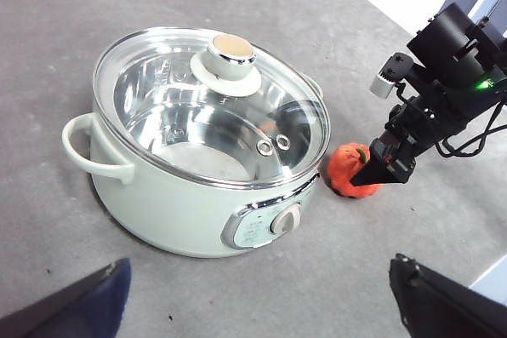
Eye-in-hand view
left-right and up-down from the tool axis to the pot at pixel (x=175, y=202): left: 7.6 cm, then down: 5.7 cm
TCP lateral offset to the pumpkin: right: 11.8 cm
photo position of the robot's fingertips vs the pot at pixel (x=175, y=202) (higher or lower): lower
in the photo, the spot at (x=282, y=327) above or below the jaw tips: below
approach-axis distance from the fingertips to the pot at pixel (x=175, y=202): 20.1 cm
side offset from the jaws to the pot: left: 7.6 cm
